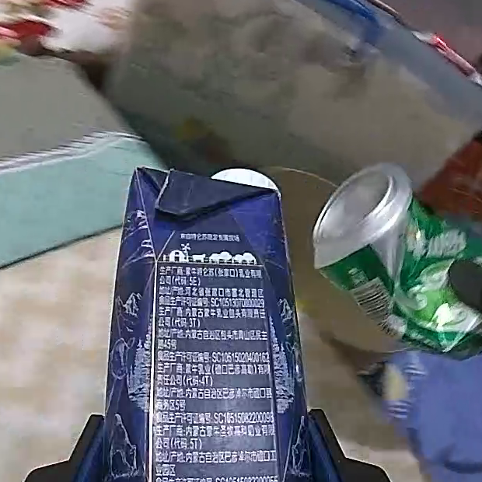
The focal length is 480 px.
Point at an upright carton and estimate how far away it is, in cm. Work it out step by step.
Pixel: (208, 379)
Edge pixels: (106, 401), (305, 395)
Size in the image = √((305 − 106)² + (401 − 395)²) = 199 px
Actual size ≈ 4.8 cm
Depth = focal length × actual size / size in the image = 480 × 4.8 / 199 = 11.6 cm
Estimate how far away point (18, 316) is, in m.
0.239
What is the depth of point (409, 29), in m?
0.369
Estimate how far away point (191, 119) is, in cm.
53.3
